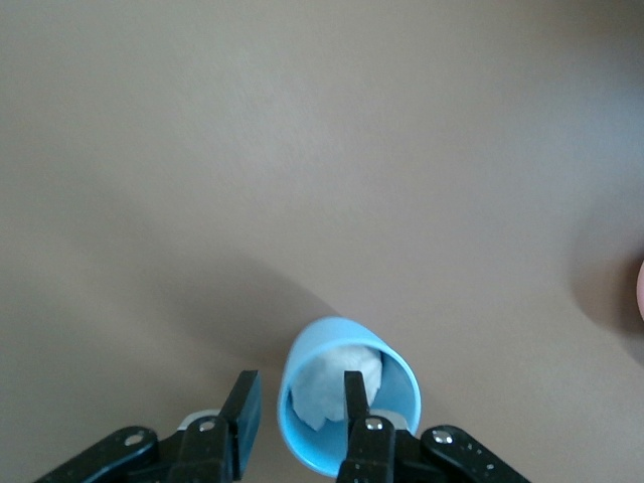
To line the gripper up with the blue cup, it should move 7 millimetres to the right and 62 millimetres down.
